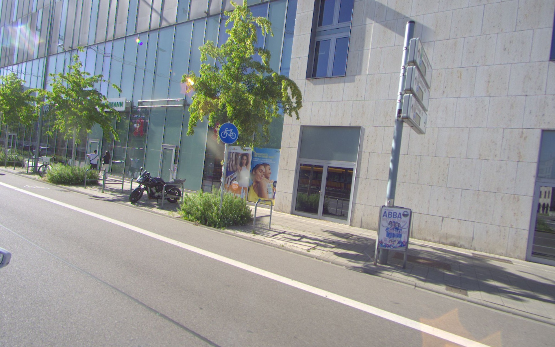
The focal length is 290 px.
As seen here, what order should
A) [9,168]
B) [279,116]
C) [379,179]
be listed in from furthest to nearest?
[9,168] → [279,116] → [379,179]

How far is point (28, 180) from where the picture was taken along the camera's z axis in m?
13.0

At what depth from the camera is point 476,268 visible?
6684mm

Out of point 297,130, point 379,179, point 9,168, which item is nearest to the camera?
point 379,179

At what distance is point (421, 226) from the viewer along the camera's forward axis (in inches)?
367

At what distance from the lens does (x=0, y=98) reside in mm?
18921

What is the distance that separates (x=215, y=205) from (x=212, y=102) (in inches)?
116

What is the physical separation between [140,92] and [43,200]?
36.5ft

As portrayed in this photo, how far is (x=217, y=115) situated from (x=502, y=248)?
30.0 ft

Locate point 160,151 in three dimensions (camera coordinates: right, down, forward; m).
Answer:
(-6.81, -1.63, 16.48)

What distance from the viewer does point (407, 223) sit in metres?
6.12

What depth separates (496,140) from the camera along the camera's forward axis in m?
8.38

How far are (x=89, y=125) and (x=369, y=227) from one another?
14.2 meters

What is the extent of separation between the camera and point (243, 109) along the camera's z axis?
8.71m

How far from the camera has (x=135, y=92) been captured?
59.5 feet

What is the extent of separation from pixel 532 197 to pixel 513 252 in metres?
1.57

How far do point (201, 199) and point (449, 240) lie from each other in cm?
783

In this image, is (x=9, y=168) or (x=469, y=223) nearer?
(x=469, y=223)

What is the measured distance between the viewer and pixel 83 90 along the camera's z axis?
538 inches

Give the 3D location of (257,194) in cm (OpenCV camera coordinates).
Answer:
(-99, 59, 1298)

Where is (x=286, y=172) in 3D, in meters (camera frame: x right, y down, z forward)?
(0.31, -0.35, 11.95)

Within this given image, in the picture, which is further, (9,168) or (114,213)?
(9,168)

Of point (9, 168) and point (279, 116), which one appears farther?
point (9, 168)
